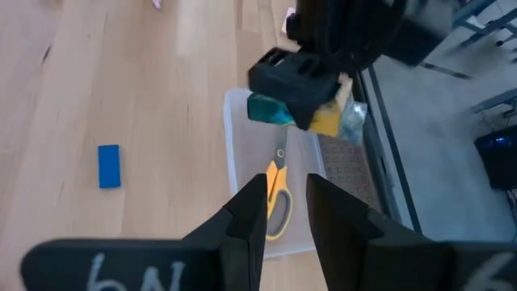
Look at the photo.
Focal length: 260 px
- To keep away from the tiny blue block at pixel <108, 150>, should the gripper head left or head right? Return JSON.
- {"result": "right"}
- Please say whether the yellow-handled scissors at pixel <277, 168> appears left or right of the tiny blue block at pixel <108, 150> in the photo. Return JSON.
- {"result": "right"}
